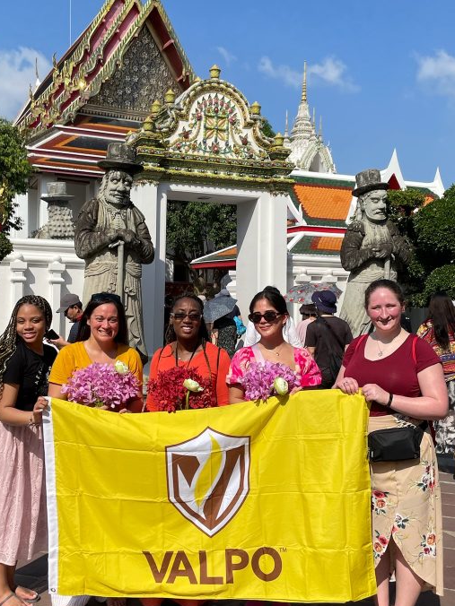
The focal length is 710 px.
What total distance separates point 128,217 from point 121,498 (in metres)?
6.57

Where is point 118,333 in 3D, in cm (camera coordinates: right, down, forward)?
(-60, 17, 387)

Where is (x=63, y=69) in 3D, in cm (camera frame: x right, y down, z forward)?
(-577, -821, 2481)

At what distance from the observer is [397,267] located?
10.5m

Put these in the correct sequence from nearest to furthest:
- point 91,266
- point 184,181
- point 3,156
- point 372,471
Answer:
point 372,471, point 91,266, point 184,181, point 3,156

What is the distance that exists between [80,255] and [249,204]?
3.69 m

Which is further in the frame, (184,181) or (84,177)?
(84,177)

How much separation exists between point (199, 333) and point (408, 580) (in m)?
1.62

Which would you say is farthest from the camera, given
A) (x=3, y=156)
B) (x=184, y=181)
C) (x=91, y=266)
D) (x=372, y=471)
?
(x=3, y=156)

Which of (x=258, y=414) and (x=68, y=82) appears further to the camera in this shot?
(x=68, y=82)

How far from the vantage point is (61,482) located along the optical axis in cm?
362

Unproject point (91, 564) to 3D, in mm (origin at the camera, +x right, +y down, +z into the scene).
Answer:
(-693, 1327, 3599)

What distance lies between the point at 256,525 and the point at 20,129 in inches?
909

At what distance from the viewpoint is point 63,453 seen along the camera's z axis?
3609mm

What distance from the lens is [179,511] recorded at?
358 cm

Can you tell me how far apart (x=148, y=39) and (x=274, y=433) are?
72.1 ft

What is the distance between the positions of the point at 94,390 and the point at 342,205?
690 inches

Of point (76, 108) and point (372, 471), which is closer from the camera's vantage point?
point (372, 471)

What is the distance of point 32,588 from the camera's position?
164 inches

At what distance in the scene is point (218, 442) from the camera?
3553mm

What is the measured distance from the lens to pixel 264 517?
3.56 m

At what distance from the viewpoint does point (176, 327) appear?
3.90 metres

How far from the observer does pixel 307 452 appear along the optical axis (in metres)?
3.52
